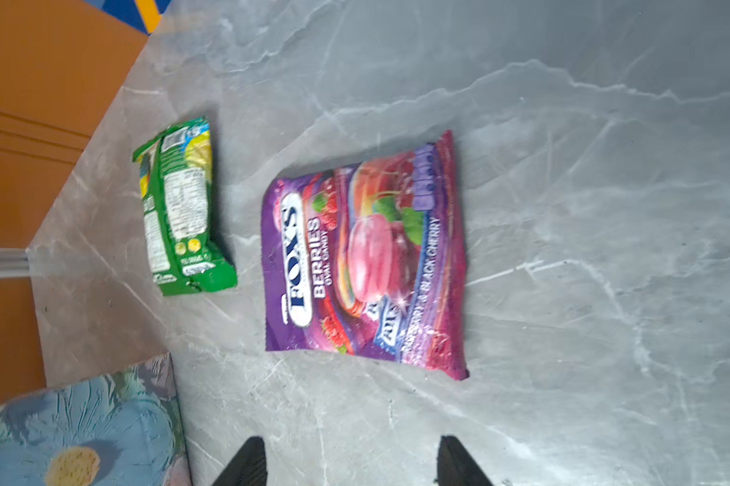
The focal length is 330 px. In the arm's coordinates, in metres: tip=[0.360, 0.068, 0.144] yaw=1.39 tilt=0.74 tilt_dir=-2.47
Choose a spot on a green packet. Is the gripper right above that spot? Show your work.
Green packet: at (191, 268)
Spot straight below the gripper: (458, 359)
Gap right in the image ≈ -0.261 m
Gap up in the image ≈ 0.048 m
Image right, in the arm's axes = (cos(yaw), sin(yaw)) = (cos(1.39), sin(1.39)) = (0.180, 0.984)
Image up, in the arm's axes = (-sin(yaw), cos(yaw)) = (-0.984, 0.180)
Move = gap right × image right + gap up × image up = -0.261 × (0.180, 0.984) + 0.048 × (-0.984, 0.180) = (-0.094, -0.248) m
Goal = tip + move = (0.360, 0.068) + (-0.094, -0.248) = (0.266, -0.180) m
Distance to move = √((-0.094)² + (-0.248)²) = 0.265 m
Lined up (within 0.02 m)? 0.265 ≥ 0.02, so no
